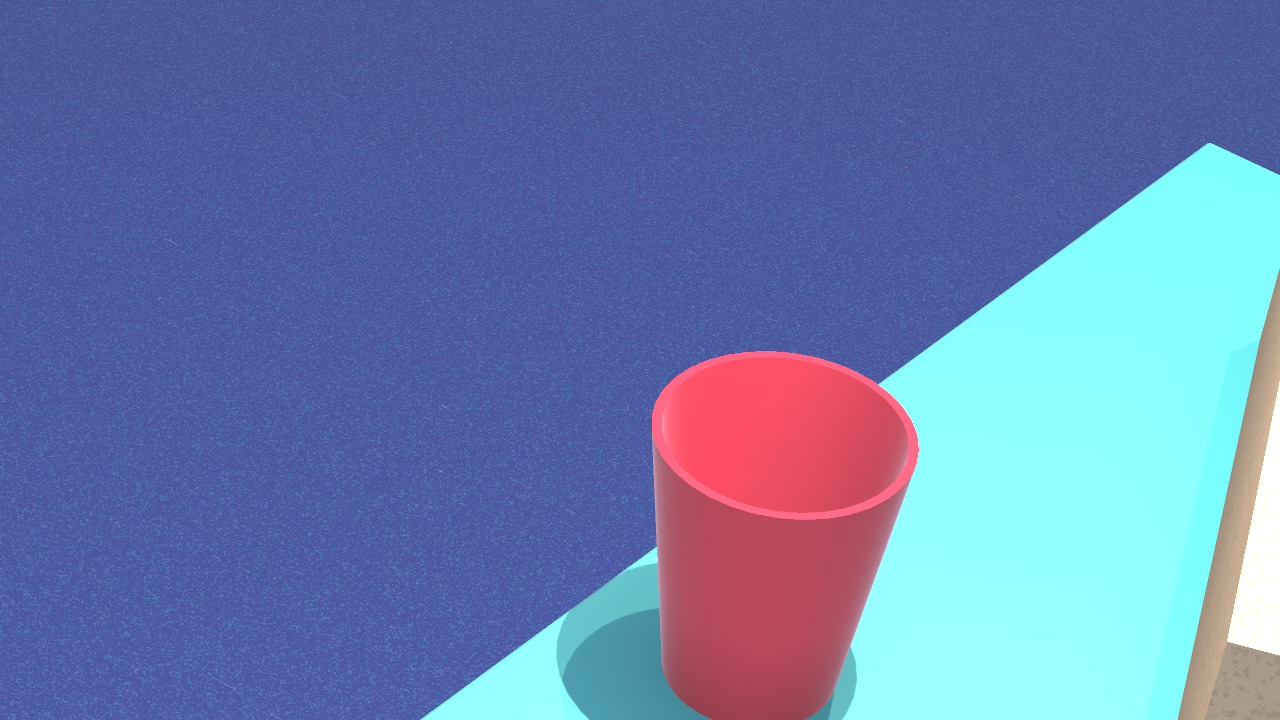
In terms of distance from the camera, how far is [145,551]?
91.29 inches

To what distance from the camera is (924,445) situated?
3.309ft

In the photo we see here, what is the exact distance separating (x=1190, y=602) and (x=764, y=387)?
17.6 cm

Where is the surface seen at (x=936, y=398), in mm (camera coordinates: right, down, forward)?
(108, 14, 1031)

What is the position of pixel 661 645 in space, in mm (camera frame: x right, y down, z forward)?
(7, 90, 899)

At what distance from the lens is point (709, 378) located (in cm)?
87.6

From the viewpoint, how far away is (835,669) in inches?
34.82

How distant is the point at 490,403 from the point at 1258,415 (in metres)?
1.675

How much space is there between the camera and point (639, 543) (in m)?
2.382

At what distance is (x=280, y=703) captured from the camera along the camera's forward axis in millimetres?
2193

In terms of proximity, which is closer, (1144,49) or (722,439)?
(722,439)

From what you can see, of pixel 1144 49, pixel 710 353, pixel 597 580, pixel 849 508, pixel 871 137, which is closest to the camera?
pixel 849 508

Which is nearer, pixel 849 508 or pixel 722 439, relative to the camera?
pixel 849 508

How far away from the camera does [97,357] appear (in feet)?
8.261

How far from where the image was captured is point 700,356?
2.599m

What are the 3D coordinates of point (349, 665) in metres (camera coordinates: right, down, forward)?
(-0.228, 0.240, 2.233)

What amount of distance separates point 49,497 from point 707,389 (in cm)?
157.3

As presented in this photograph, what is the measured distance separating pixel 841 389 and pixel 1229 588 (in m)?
0.167

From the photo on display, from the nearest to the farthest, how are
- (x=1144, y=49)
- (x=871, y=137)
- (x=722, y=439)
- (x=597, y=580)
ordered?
1. (x=722, y=439)
2. (x=597, y=580)
3. (x=871, y=137)
4. (x=1144, y=49)

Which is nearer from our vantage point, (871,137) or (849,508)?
(849,508)

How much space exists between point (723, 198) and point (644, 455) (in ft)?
1.381

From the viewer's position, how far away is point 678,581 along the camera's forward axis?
0.860 metres
